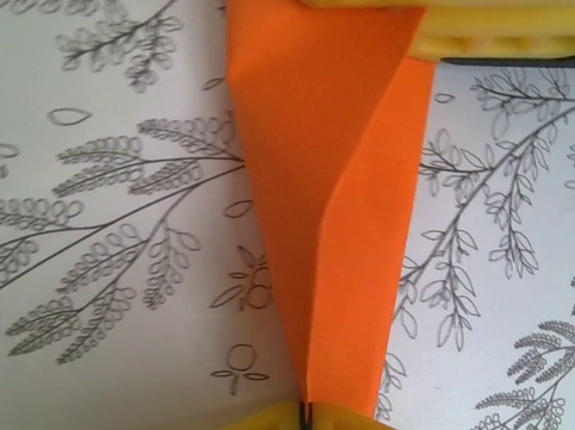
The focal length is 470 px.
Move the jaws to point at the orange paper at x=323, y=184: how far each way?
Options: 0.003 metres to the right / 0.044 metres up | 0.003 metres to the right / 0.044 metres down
0.003 metres to the right / 0.044 metres up
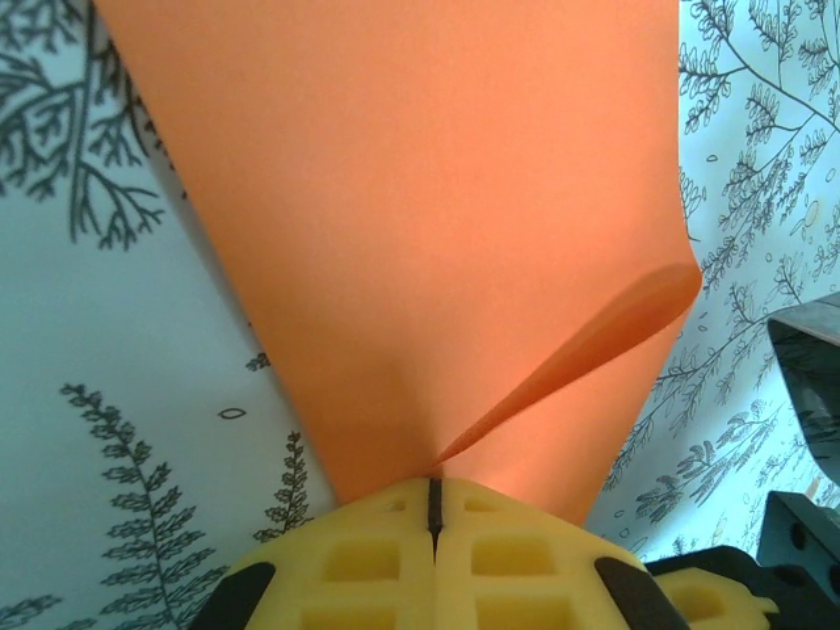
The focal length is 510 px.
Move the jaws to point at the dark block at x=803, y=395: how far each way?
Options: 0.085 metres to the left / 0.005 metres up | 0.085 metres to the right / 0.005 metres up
0.085 metres to the right / 0.005 metres up
